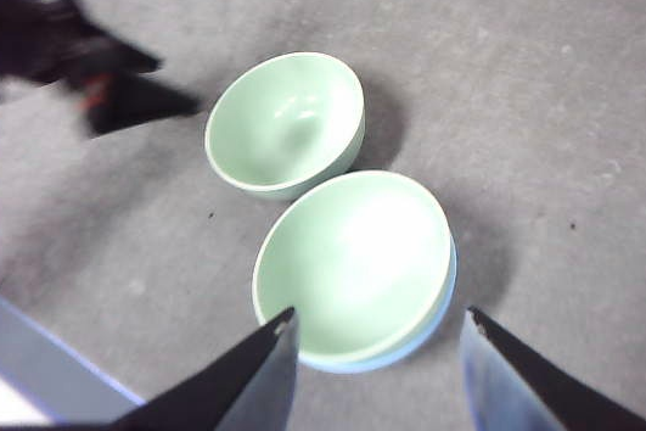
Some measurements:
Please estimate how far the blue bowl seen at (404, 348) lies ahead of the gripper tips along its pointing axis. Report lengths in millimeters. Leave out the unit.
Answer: 161
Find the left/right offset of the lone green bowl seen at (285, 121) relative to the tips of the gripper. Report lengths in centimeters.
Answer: left by 8.7
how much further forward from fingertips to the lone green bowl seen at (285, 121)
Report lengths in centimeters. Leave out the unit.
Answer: 38.4
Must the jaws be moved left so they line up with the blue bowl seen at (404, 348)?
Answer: No.
